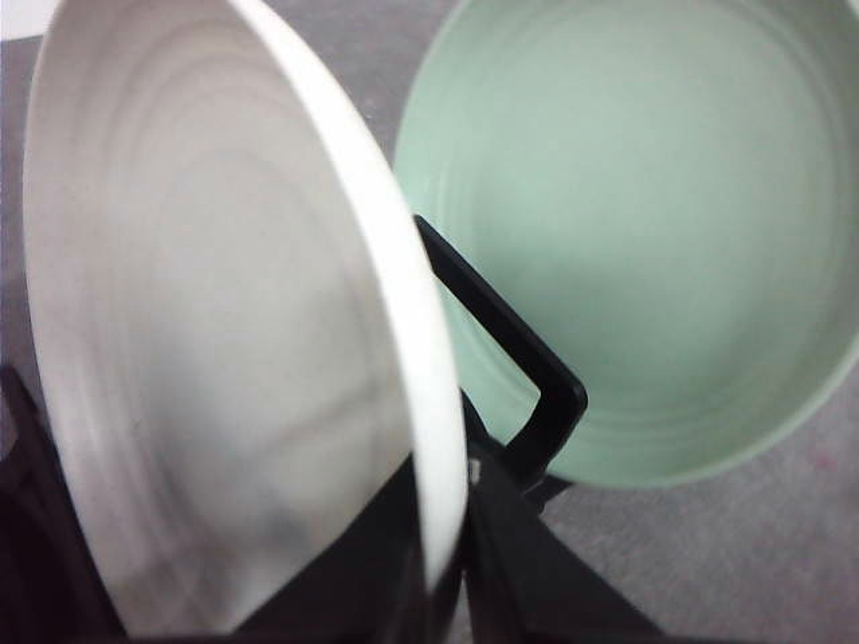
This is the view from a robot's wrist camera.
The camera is 0.248 m above the table.
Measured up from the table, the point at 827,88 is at 0.165 m.
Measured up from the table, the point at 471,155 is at 0.075 m.
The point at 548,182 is 0.086 m above the table.
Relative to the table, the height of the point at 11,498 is 0.000 m.
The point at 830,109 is 0.161 m above the table.
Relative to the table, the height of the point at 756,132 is 0.143 m.
